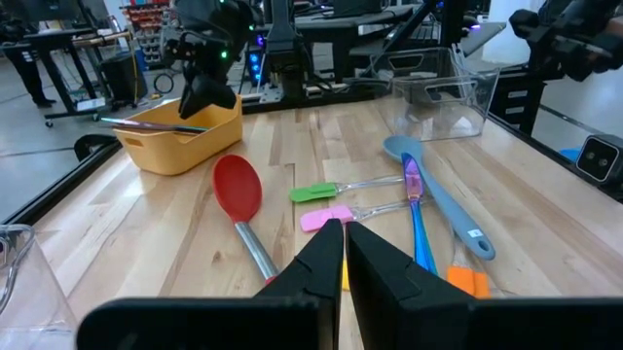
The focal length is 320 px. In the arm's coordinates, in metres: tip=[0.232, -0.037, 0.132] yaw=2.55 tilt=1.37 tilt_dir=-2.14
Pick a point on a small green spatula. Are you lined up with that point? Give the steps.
Small green spatula: at (325, 190)
Going straight down, the gripper lands: below the image
Gap right in the image ≈ -0.013 m
Gap up in the image ≈ 0.207 m
Image right, in the arm's axes = (cos(yaw), sin(yaw)) = (cos(2.55), sin(2.55)) = (-0.830, 0.558)
Image up, in the arm's axes = (-sin(yaw), cos(yaw)) = (-0.558, -0.830)
Move = gap right × image right + gap up × image up = -0.013 × (-0.830, 0.558) + 0.207 × (-0.558, -0.830) = (-0.105, -0.179) m
Target = tip + move = (0.232, -0.037) + (-0.105, -0.179) = (0.127, -0.216) m
Distance to move = √((-0.105)² + (-0.179)²) = 0.208 m
Lined up (within 0.02 m)? 0.208 ≥ 0.02, so no
